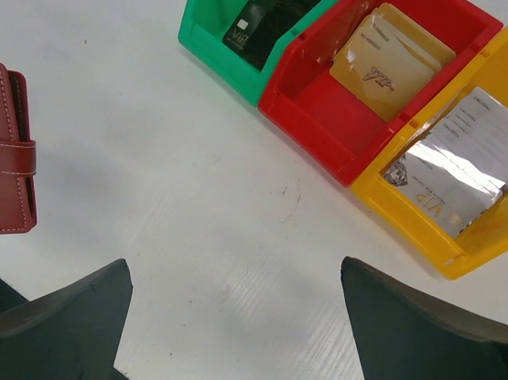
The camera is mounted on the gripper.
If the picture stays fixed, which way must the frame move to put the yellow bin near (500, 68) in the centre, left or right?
right

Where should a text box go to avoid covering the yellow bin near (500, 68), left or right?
left

